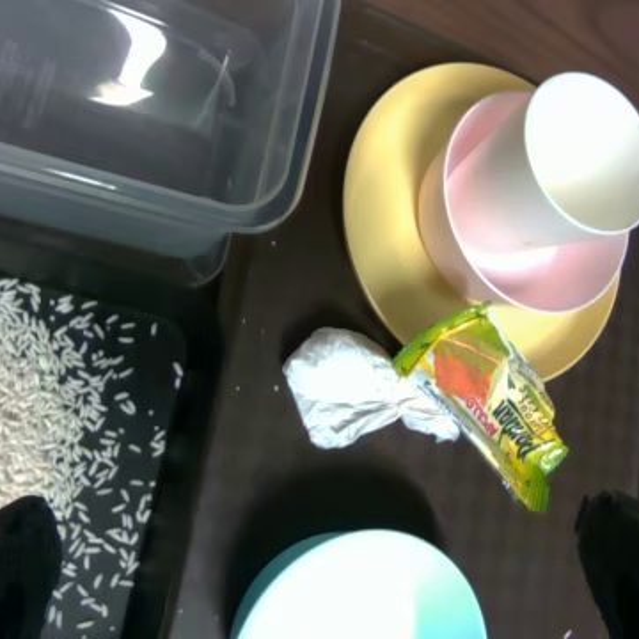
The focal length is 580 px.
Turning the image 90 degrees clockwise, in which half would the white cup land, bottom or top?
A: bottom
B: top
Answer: A: bottom
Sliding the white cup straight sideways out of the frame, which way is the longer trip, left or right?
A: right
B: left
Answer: B: left
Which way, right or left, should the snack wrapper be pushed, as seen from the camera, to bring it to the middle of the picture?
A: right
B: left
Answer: B: left
